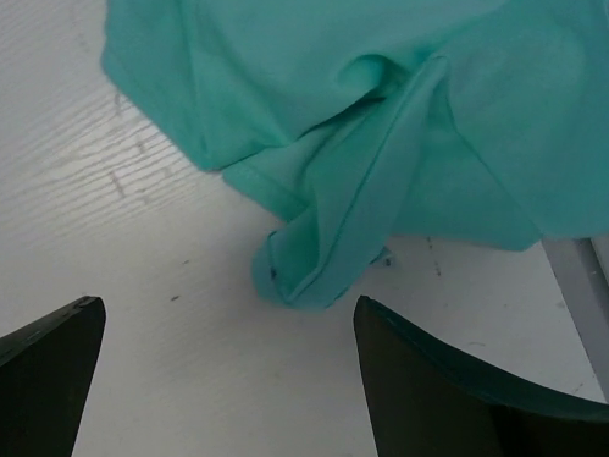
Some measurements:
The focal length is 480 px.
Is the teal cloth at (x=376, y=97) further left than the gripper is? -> nope
